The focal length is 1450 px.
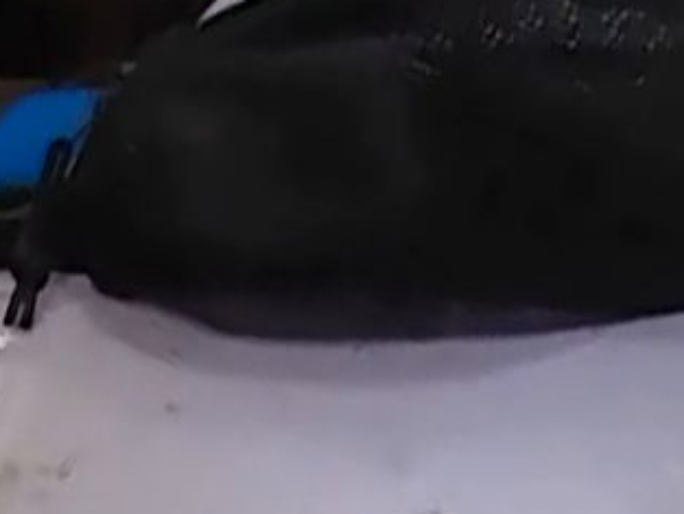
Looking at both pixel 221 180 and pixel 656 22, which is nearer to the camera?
pixel 221 180

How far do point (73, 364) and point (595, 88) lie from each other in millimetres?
170

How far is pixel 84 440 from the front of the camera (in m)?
0.378

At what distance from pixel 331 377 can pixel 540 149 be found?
0.295 feet

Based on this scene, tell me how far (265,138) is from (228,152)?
0.73 inches

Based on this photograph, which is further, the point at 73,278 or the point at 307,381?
the point at 73,278

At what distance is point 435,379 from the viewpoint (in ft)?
1.279

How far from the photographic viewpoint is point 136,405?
381 mm

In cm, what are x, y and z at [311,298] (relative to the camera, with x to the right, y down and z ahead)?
(-0.9, 1.2, 42.7)

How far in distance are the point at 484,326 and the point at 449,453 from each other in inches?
2.68

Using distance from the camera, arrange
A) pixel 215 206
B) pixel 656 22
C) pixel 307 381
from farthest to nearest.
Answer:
1. pixel 656 22
2. pixel 215 206
3. pixel 307 381

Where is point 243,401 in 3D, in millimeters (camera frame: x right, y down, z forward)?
(-26, 38, 383)

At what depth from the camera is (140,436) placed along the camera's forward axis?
37.6 cm

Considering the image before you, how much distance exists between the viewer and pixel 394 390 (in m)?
0.385

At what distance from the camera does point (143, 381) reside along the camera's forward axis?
0.390 m

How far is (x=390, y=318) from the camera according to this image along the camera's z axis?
413 mm

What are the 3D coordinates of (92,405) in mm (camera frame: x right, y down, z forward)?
(-66, 40, 388)

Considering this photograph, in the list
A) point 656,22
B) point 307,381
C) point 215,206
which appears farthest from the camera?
point 656,22

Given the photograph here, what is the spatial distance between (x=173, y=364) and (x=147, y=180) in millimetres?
79

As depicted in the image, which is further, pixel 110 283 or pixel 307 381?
pixel 110 283

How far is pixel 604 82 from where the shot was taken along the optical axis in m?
0.422

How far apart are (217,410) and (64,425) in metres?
0.043

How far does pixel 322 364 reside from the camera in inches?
15.65
